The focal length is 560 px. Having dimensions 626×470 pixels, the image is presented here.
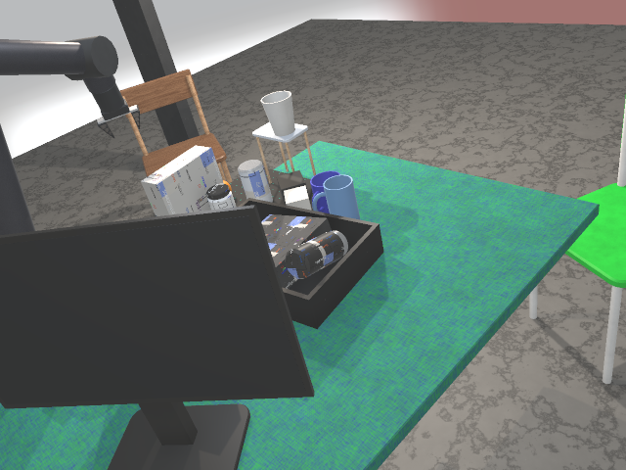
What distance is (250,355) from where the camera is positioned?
75.1 centimetres

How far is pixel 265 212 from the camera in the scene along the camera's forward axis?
4.575 ft

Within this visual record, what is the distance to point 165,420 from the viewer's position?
87.7 cm

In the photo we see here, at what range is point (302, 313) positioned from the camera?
1.08 m

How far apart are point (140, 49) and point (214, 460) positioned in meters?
3.35

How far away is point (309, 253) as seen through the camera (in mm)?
1107

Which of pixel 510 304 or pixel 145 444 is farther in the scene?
pixel 510 304

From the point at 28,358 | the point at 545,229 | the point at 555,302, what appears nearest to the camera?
the point at 28,358

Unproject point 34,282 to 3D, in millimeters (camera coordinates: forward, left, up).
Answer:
(722, 357, -61)

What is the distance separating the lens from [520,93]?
3.99 metres

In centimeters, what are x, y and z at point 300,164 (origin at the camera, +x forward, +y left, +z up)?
(168.3, 3.7, 21.2)

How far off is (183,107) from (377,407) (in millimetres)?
3228

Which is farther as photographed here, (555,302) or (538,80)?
(538,80)

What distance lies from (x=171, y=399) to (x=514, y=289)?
2.112ft

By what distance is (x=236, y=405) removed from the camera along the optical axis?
3.126 ft

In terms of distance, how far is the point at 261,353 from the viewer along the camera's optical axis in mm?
746

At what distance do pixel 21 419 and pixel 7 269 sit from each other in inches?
18.69
